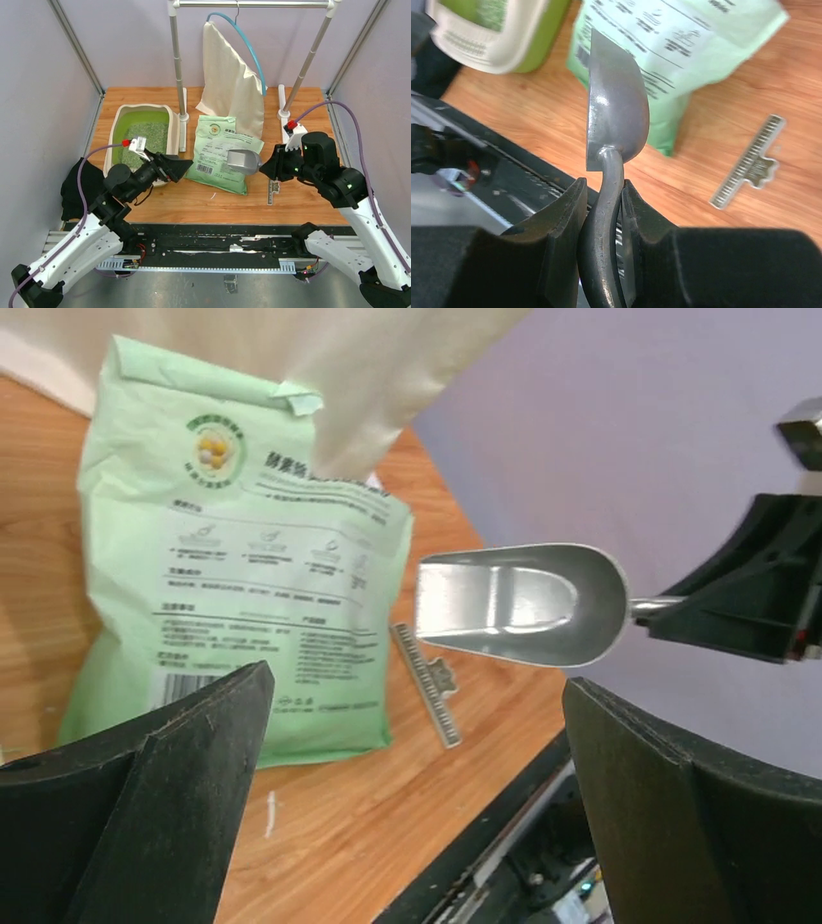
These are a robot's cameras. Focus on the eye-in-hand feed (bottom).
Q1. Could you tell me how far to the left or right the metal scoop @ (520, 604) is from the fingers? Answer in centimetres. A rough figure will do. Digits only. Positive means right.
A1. 6

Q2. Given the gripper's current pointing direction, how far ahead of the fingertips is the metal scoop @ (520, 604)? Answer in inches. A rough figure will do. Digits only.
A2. 6

